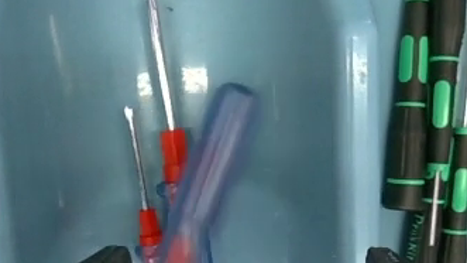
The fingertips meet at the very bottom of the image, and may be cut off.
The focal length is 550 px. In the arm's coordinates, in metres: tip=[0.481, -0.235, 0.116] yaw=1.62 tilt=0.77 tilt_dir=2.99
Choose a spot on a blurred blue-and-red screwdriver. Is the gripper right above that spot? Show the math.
Blurred blue-and-red screwdriver: pixel (189, 231)
Where the gripper would land: (215, 209)
Gap right in the picture ≈ -0.011 m
Gap up in the picture ≈ -0.008 m
Picture right, in the arm's axes = (cos(yaw), sin(yaw)) = (cos(1.62), sin(1.62)) = (-0.049, 0.999)
Picture up, in the arm's axes = (-sin(yaw), cos(yaw)) = (-0.999, -0.049)
Move = gap right × picture right + gap up × picture up = -0.011 × (-0.049, 0.999) + (-0.008) × (-0.999, -0.049) = (0.009, -0.011) m
Target = tip + move = (0.481, -0.235) + (0.009, -0.011) = (0.490, -0.246) m
Distance to move = √(0.009² + (-0.011)²) = 0.014 m
Lined up (within 0.02 m)? 0.014 < 0.02, so yes
